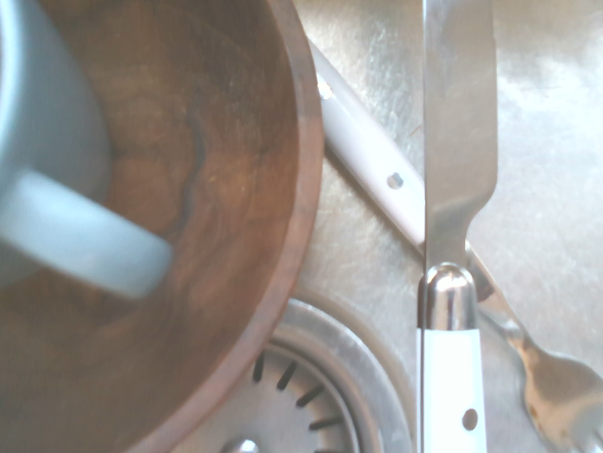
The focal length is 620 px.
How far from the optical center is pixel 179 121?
0.619ft

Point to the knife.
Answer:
[456,182]

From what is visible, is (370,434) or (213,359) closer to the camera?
(213,359)

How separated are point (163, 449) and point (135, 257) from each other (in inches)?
1.82

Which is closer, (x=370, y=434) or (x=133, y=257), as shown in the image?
(x=133, y=257)

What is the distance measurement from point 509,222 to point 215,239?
93 mm

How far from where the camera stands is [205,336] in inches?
6.43

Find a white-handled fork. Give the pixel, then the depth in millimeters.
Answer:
[566, 398], 190 millimeters

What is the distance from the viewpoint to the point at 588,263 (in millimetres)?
195

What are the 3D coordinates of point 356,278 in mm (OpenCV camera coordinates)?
(17, 17, 197)

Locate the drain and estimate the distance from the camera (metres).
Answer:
(299, 408), 0.198 metres

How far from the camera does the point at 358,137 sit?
190mm

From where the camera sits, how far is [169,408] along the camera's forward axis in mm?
144

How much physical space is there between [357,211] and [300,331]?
0.042 m

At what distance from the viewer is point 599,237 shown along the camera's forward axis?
0.196 m

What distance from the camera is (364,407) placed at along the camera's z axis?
193 millimetres

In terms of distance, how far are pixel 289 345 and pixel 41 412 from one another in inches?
2.84

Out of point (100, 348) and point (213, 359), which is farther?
point (100, 348)

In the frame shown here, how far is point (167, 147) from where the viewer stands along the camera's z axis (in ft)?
0.621

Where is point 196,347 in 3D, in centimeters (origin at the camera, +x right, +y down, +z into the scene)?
(-2.7, 3.2, 16.4)
